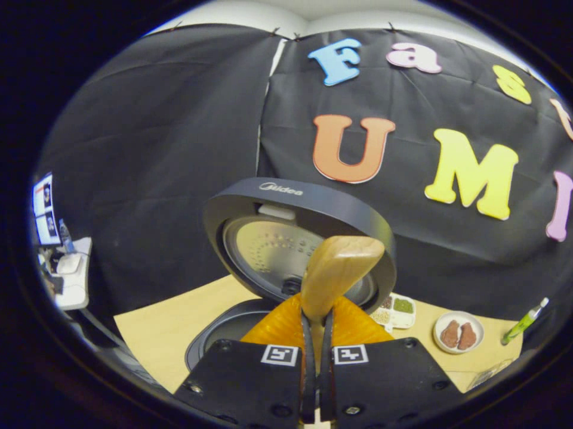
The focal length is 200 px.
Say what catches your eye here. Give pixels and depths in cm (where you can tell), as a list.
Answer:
- green bottle (521, 325)
- lid (295, 232)
- dark pot (226, 330): 26.7 cm
- wooden table (163, 327)
- wooden spoon (338, 271): 8.5 cm

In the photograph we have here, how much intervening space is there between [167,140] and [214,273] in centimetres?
89.5

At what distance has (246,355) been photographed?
0.186ft

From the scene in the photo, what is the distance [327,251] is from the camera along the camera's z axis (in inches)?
3.44

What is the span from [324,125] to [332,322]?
2.506ft

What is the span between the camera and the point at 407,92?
1.534ft

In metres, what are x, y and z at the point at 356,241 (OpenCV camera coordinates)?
(0.033, 0.015, 0.088)

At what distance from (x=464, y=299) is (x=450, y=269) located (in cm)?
20.4

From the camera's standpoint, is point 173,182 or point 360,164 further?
point 173,182

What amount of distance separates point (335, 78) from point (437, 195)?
0.669 m

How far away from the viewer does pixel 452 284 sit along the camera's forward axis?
0.501 meters

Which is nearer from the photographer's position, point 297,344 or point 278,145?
point 297,344

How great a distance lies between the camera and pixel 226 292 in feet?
1.813

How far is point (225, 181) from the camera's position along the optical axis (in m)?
0.791

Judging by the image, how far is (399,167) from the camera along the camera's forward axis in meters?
0.582

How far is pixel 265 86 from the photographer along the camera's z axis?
2.198 feet

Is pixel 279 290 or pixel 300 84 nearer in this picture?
pixel 279 290

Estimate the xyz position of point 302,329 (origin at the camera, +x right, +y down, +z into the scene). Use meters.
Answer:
(0.006, 0.071, 0.087)
